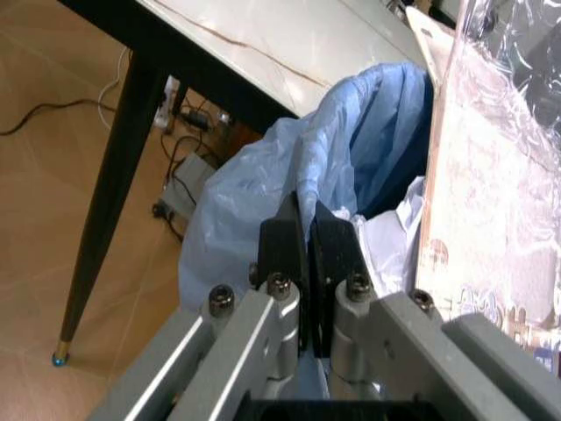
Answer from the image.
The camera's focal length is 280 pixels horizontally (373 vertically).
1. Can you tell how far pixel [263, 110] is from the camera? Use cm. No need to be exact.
Somewhere near 28 cm.
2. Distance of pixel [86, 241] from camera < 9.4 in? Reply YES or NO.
NO
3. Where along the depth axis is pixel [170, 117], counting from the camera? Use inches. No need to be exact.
Looks like 47 in.
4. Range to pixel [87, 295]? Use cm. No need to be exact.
It's 58 cm away.
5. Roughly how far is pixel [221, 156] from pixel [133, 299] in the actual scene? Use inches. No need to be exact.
The distance is about 24 in.
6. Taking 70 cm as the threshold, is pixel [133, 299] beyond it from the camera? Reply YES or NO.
YES
